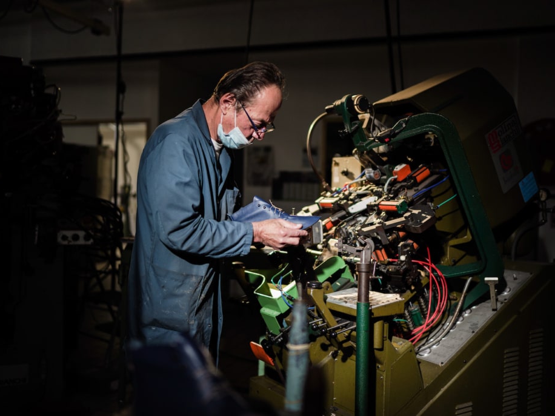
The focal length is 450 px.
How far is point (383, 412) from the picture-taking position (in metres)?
1.61

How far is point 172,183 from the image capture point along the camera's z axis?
1.39 m

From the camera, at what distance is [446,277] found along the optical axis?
201cm

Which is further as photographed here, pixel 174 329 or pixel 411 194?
pixel 411 194

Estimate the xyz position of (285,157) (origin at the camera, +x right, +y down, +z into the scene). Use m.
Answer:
(0.09, -0.56, 5.05)

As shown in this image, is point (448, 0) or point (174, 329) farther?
point (448, 0)

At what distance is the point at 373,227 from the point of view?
1818 millimetres

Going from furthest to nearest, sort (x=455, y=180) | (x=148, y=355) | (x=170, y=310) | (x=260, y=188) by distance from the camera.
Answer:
1. (x=260, y=188)
2. (x=455, y=180)
3. (x=170, y=310)
4. (x=148, y=355)

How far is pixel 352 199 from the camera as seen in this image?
2.10m

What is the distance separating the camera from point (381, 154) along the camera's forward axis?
2187 millimetres

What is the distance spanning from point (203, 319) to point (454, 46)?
3.98m

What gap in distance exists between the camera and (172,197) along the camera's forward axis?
1390 millimetres

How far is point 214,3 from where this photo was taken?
195 inches

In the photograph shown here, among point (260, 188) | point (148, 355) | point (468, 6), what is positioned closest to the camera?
point (148, 355)

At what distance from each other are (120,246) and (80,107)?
3689mm

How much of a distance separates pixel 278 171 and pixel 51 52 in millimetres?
3381

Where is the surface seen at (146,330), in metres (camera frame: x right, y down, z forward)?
(-0.44, 0.41, 1.51)

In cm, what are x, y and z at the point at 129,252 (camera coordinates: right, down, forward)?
(-88, 26, 266)

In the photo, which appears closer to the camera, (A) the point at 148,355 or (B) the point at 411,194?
(A) the point at 148,355

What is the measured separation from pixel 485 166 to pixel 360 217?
58cm

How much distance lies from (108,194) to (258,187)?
1.87 m

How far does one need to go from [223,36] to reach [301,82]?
0.99 m

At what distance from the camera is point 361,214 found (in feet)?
6.72
